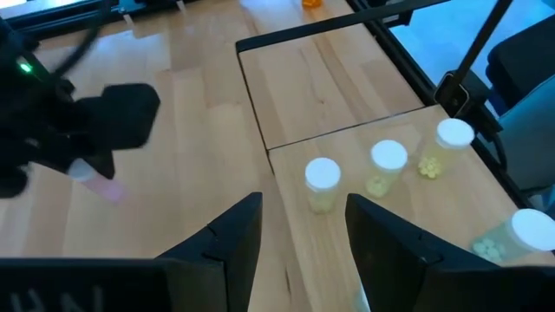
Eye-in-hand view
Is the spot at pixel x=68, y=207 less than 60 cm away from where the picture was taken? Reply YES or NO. YES
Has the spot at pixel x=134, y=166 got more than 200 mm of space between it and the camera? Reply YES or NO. YES
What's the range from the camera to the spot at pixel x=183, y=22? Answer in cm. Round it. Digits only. 54
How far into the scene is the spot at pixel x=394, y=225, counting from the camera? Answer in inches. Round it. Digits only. 3
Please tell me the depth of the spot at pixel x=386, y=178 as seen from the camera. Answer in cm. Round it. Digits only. 23
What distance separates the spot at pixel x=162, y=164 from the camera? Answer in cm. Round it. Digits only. 37
